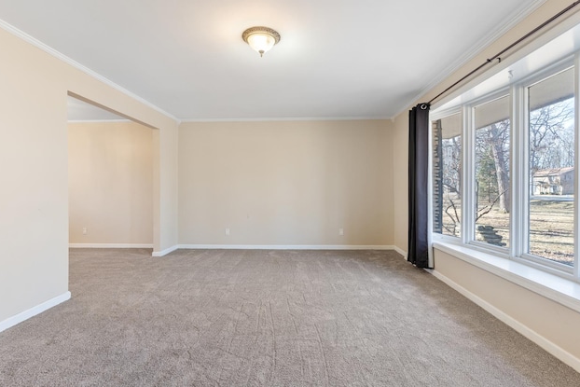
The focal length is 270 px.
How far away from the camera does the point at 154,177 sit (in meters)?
4.77

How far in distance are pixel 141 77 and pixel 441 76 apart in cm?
366

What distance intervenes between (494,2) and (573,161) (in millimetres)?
1360

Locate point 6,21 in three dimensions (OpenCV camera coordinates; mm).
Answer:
(-2322, -1409, 2217)

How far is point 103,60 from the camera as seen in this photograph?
9.39 feet

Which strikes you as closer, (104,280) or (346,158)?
(104,280)

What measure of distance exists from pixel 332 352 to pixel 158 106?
4472mm

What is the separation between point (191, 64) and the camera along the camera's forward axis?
2.98 metres

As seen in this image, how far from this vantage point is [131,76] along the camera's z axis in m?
3.30

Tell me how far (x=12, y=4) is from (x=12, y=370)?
258 centimetres

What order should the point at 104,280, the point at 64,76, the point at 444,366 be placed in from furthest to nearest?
the point at 104,280 → the point at 64,76 → the point at 444,366

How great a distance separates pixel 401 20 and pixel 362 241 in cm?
389

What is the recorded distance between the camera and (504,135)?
2807 mm

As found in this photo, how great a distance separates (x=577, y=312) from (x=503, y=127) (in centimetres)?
188

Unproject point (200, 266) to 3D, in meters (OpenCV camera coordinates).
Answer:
(-1.37, 1.11, 4.13)

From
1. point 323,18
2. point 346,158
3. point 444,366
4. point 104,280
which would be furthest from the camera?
point 346,158

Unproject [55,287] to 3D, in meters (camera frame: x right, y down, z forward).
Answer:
(-2.36, 0.95, 2.74)

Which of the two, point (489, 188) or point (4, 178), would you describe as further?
point (489, 188)

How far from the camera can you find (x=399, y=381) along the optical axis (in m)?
1.64

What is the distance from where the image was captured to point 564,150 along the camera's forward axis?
2176mm

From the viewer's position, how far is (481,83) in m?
2.61

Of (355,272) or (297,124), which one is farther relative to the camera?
(297,124)

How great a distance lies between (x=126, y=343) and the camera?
206 cm
